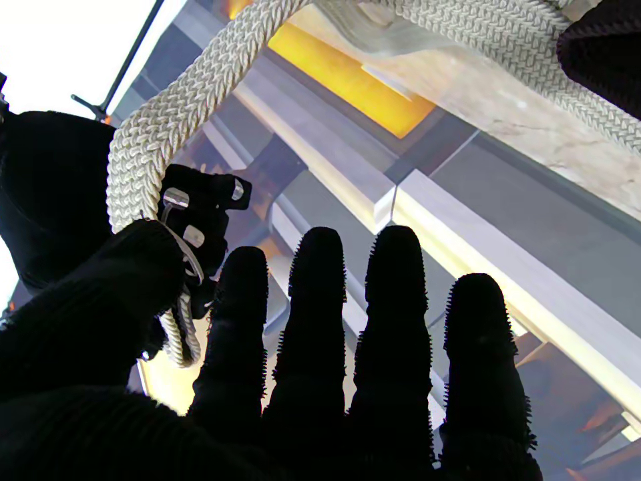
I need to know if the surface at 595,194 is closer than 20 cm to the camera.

No.

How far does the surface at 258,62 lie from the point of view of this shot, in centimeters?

Estimated at 75 cm.

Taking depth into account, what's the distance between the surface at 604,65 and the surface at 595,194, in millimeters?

283 mm or so.

